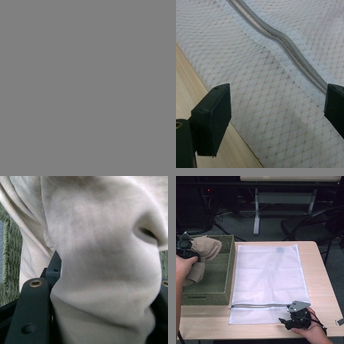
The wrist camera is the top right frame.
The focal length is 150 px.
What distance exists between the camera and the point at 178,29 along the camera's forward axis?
0.170 metres

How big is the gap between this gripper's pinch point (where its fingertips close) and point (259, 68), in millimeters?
43

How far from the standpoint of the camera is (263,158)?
11.3 centimetres

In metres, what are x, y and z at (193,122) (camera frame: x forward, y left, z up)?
(0.068, 0.029, -0.017)

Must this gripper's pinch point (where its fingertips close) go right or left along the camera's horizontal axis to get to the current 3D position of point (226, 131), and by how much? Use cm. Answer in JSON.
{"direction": "left", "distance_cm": 3.9}

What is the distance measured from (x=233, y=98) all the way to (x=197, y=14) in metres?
0.117

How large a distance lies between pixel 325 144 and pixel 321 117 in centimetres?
2.2

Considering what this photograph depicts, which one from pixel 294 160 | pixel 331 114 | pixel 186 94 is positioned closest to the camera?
pixel 331 114

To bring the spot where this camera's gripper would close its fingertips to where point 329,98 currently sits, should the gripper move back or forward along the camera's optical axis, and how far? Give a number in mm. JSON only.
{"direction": "back", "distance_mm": 21}

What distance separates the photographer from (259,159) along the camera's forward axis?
113 mm

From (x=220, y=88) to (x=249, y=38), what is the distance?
92 mm

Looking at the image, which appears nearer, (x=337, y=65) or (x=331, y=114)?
(x=331, y=114)

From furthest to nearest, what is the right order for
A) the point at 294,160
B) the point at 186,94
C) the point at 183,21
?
the point at 183,21 → the point at 186,94 → the point at 294,160

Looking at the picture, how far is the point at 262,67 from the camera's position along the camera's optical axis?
147mm

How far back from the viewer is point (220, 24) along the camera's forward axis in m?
0.174

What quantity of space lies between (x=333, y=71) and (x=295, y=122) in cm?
6.5

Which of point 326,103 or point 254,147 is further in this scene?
point 254,147

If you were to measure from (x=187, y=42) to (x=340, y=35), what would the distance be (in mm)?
165

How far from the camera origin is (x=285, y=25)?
0.166 m

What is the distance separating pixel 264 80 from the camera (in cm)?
14.1

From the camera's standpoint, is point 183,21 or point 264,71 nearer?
point 264,71

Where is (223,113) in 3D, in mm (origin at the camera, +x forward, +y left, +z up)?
(83, 20, -16)

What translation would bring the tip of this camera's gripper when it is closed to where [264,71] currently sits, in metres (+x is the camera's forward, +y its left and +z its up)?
(0.033, 0.008, 0.018)

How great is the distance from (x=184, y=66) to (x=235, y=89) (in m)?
0.057

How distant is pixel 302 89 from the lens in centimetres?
13.8

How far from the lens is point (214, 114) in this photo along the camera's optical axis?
0.232 ft

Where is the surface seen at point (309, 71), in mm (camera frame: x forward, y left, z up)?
(145, -47, 12)
